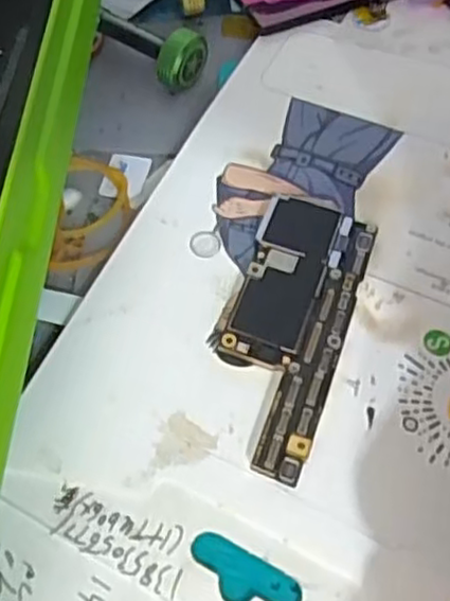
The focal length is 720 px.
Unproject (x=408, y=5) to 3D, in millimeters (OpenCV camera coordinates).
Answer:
(59, -95, 228)

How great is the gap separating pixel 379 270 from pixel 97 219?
74 mm

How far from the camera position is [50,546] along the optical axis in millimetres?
150

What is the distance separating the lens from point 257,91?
0.208m

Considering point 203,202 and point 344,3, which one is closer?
point 203,202

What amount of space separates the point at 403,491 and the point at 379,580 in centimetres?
1.8

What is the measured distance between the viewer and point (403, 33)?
0.221 m

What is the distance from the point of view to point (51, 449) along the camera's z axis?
0.158 meters

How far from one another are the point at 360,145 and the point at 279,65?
0.038 m

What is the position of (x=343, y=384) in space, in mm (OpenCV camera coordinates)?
(26, 18, 166)

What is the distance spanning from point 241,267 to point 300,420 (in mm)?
41

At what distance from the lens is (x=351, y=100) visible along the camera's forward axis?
0.676 ft

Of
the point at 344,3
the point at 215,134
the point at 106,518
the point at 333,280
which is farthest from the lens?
the point at 344,3

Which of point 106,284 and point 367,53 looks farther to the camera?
point 367,53

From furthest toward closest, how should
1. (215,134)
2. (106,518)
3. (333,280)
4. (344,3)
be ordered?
1. (344,3)
2. (215,134)
3. (333,280)
4. (106,518)

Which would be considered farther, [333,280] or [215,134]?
[215,134]

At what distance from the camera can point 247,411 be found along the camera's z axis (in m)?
0.162

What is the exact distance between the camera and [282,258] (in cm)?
17.7

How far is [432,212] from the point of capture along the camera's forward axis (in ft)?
0.616

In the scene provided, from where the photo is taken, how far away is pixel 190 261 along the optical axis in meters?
0.179

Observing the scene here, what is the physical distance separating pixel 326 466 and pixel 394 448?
1.5cm

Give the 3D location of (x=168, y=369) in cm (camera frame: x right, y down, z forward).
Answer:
(-1.3, 1.5, 16.8)
